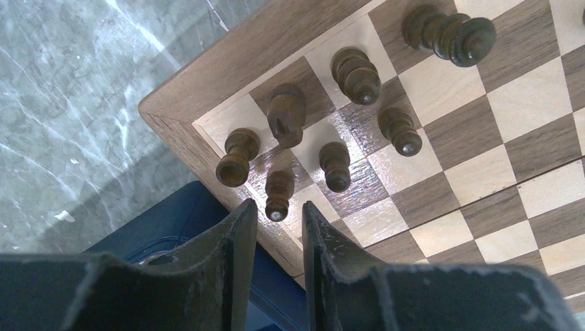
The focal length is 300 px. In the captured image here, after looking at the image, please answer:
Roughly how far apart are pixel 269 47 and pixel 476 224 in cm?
15.4

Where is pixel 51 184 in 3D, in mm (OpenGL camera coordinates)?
(-165, -12, -203)

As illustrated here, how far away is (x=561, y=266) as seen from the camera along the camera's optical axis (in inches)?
7.53

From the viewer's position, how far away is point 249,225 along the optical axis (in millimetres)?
116

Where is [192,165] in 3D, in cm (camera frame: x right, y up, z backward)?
(-5.4, 0.1, -16.1)

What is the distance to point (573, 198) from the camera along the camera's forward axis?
163 mm

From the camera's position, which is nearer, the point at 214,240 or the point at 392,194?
the point at 214,240

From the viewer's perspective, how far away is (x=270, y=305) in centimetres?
17.6

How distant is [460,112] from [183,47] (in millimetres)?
141

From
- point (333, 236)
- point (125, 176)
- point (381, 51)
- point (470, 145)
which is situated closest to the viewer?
point (333, 236)

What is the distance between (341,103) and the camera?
140 mm

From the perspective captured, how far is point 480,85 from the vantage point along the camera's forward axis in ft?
0.44

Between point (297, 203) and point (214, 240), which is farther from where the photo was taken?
point (297, 203)

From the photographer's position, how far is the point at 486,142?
5.81 inches

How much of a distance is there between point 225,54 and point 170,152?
0.08 metres

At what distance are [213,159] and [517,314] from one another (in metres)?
0.14

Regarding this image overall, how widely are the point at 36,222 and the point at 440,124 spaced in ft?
0.93

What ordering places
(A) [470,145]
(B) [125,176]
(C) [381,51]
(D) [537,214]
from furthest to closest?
(B) [125,176] > (D) [537,214] > (A) [470,145] > (C) [381,51]

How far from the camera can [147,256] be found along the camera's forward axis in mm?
150

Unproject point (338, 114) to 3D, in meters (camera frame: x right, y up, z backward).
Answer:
(0.022, 0.026, -0.143)

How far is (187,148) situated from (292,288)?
0.12 m

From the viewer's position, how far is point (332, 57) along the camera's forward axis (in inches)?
5.11
